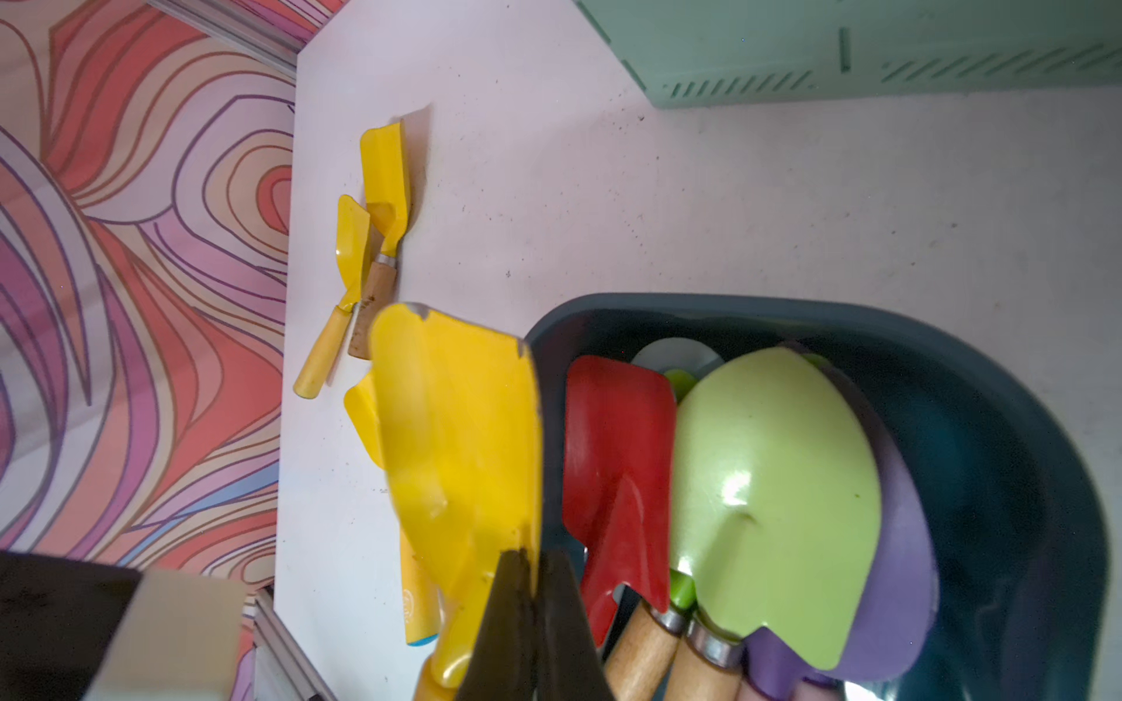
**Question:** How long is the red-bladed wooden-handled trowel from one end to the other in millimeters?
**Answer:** around 110 mm

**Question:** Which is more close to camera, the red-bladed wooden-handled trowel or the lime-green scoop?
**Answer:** the lime-green scoop

